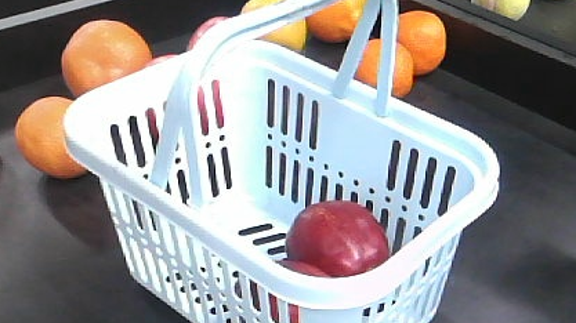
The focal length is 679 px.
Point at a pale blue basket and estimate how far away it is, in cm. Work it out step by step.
Location: (470, 155)
Endpoints: (142, 286), (451, 123)
Apparent span = √((451 - 142)² + (286 - 123)²) = 349 px
Real span ≈ 26.3 cm
Distance = focal length × real span / apparent span = 679 × 26.3 / 349 = 51.2 cm
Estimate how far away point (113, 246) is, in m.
0.593
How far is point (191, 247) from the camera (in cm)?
43.5
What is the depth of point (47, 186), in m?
0.652
